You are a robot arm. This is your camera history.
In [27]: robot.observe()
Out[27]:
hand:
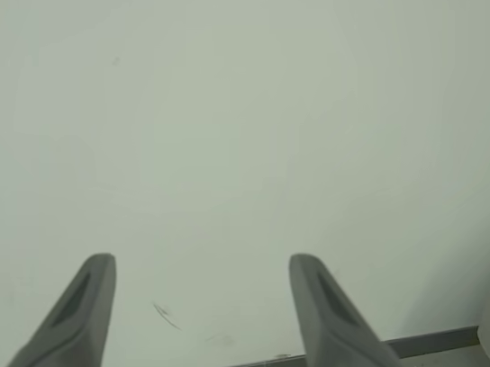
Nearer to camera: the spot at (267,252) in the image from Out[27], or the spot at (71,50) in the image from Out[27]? spot at (71,50) in the image from Out[27]
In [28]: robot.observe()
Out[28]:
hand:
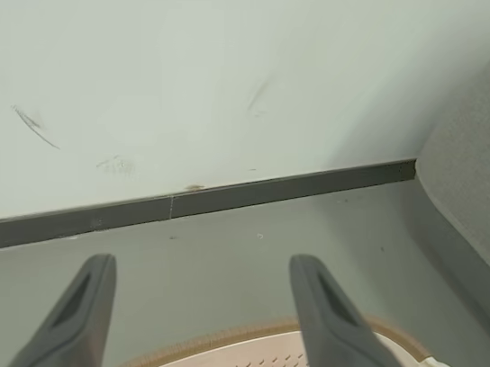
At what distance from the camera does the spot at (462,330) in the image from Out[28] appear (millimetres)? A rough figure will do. 545
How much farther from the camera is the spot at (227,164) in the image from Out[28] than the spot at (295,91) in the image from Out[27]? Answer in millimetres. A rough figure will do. 79
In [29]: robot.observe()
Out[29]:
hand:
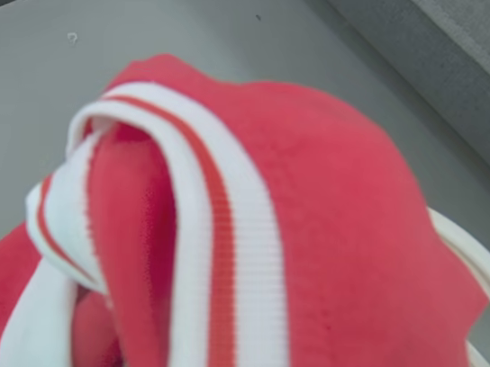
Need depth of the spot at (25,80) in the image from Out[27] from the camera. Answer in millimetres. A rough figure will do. 439
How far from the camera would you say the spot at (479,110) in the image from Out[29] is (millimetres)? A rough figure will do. 347
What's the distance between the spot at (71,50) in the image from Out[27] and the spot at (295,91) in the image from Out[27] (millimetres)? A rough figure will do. 249
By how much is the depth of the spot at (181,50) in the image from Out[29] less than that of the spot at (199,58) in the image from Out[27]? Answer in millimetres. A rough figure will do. 80
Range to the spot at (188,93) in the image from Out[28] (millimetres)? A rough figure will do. 486
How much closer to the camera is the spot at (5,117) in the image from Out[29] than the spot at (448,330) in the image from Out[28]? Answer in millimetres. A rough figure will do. 219
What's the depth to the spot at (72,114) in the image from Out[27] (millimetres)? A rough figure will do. 466
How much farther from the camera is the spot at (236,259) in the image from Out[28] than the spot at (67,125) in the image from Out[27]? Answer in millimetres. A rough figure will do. 90
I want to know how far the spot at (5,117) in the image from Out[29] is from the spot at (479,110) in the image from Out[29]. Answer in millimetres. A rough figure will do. 360
